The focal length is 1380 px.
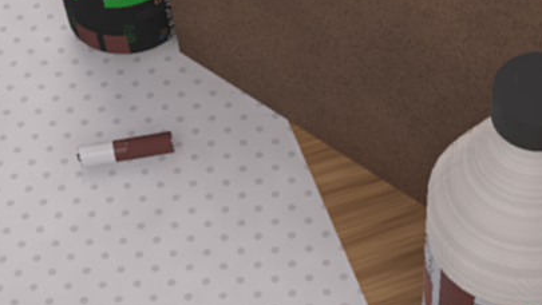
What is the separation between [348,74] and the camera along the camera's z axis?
0.606m

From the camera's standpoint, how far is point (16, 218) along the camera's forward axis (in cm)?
65.1

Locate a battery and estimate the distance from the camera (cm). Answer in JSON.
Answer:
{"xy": [126, 149], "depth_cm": 65.9}

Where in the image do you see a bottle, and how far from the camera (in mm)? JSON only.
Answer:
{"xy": [515, 258], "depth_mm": 453}

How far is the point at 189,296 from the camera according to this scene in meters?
0.619

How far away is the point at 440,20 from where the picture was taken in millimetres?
533

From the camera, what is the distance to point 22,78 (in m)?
0.702

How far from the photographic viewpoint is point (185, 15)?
67.4 cm
